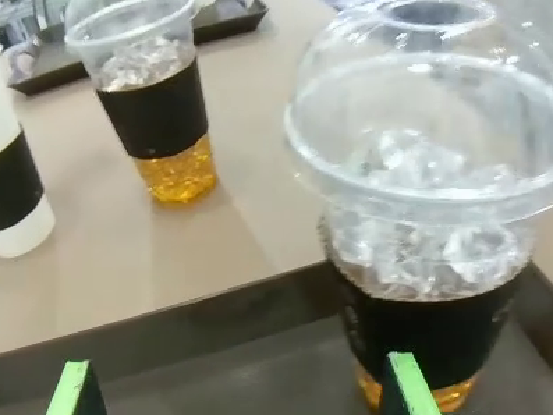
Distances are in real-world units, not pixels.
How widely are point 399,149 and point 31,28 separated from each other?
2.62m

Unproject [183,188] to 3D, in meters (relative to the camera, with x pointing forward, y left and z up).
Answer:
(0.378, 0.071, 0.014)

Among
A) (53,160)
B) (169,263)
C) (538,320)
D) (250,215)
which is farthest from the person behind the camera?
(53,160)

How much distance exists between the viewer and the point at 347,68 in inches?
5.34

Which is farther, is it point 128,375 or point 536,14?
point 536,14

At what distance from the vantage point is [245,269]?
12.66 inches

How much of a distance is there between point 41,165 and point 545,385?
477 mm

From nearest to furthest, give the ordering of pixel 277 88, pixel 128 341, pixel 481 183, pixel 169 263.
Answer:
pixel 481 183
pixel 128 341
pixel 169 263
pixel 277 88

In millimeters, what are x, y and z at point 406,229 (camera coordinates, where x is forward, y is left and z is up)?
(134, -35, -6)

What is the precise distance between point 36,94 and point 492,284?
667mm

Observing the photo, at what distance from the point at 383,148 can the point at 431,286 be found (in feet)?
0.15

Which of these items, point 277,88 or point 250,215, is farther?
point 277,88

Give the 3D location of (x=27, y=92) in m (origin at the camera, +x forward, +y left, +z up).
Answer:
(0.637, 0.350, 0.161)

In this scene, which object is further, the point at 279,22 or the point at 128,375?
the point at 279,22

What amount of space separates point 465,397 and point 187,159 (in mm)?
245

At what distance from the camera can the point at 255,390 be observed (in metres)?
0.25

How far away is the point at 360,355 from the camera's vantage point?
191 mm

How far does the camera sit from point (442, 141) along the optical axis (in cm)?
12.6

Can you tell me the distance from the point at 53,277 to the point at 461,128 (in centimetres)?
31.0

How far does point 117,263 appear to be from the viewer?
1.130ft

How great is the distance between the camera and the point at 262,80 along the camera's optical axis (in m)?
0.55

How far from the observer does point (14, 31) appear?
86.33 inches

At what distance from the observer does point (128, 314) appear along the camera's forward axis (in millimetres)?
305
